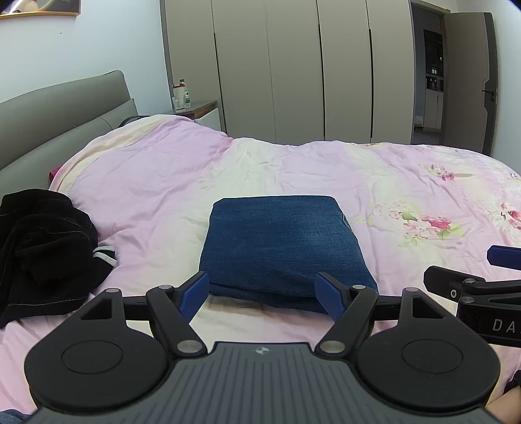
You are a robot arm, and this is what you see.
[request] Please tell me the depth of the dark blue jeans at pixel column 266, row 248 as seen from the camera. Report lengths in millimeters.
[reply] 399
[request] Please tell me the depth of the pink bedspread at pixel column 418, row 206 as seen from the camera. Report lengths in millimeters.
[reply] 526
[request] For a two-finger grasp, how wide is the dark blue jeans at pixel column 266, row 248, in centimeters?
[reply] 26.8
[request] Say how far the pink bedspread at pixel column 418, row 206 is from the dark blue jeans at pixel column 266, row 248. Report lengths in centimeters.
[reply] 42.1
